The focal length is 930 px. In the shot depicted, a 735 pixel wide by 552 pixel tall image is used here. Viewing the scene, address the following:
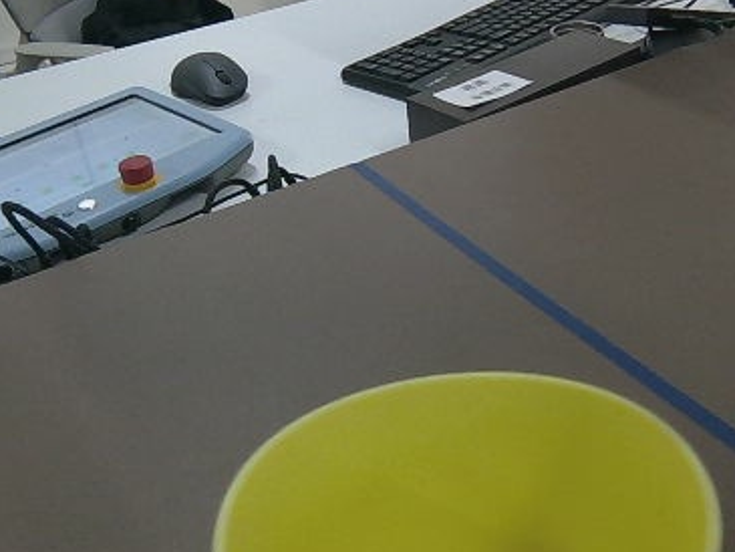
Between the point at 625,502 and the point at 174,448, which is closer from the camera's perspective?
the point at 625,502

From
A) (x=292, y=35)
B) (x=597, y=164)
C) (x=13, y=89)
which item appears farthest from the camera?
(x=292, y=35)

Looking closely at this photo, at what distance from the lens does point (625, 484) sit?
156mm

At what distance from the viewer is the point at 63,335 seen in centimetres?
51.2

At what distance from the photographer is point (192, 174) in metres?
0.82

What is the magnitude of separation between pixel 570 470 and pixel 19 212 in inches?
20.65

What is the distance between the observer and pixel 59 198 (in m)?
0.81

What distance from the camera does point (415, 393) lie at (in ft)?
0.56

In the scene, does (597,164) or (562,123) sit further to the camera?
(562,123)

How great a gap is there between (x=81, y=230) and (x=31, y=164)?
10.83 inches

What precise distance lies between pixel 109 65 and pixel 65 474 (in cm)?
84.2

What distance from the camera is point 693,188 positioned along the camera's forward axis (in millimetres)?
570

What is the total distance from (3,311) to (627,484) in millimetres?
455

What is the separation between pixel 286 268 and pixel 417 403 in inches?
14.78

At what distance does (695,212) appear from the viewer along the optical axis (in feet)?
1.79

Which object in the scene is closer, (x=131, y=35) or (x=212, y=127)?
(x=212, y=127)

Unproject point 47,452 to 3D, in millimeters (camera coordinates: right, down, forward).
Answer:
(-145, 80, 435)

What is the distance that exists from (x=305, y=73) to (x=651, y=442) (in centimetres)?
96.9

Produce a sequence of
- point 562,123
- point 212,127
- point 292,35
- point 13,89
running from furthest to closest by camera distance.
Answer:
point 292,35 → point 13,89 → point 212,127 → point 562,123

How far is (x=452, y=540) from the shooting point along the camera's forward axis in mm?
175

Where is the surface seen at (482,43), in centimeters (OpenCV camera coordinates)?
(13.0, -26.5, 104.9)

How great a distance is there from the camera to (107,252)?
1.899 feet

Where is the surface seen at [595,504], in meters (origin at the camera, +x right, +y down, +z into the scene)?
(0.039, 0.040, 0.161)
